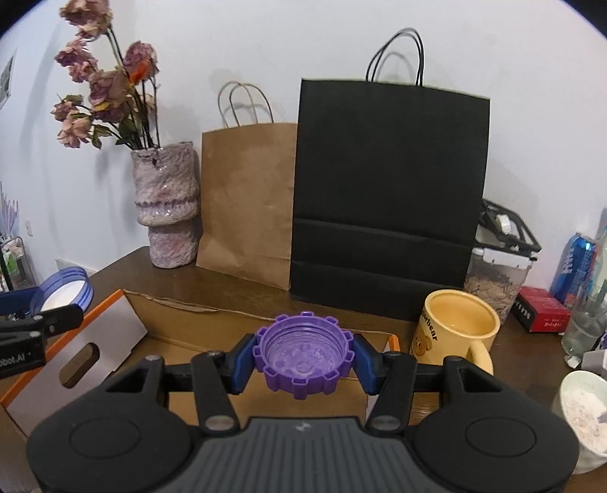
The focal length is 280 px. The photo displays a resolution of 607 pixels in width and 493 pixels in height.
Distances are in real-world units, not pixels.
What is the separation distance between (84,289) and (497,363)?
1.496ft

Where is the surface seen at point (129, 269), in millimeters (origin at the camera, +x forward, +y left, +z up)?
(506, 364, 10)

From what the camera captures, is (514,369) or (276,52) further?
(276,52)

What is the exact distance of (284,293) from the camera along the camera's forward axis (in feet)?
1.469

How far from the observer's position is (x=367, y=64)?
351mm

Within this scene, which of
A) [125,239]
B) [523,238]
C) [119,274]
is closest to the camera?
[523,238]

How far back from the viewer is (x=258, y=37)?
370mm

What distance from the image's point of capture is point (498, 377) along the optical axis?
27.2 centimetres

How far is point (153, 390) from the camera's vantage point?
66 mm

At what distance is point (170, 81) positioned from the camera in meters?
0.447

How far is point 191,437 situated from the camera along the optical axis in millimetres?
48

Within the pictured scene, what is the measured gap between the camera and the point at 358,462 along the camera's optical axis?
0.044 metres

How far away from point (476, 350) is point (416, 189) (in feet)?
0.659

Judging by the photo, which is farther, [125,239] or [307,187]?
[125,239]

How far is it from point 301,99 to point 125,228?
61.3cm

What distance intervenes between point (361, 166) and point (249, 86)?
277 mm

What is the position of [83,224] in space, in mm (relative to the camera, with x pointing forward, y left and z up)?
(735, 758, 170)

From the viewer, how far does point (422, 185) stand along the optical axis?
314 mm

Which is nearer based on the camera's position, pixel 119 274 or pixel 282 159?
pixel 282 159

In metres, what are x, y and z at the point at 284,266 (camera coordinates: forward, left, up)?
(0.447, 0.033, 0.012)

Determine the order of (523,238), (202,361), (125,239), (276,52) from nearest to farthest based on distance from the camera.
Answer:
(202,361) < (523,238) < (276,52) < (125,239)

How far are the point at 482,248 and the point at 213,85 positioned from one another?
53.9 cm

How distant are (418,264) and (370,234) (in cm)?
7.5
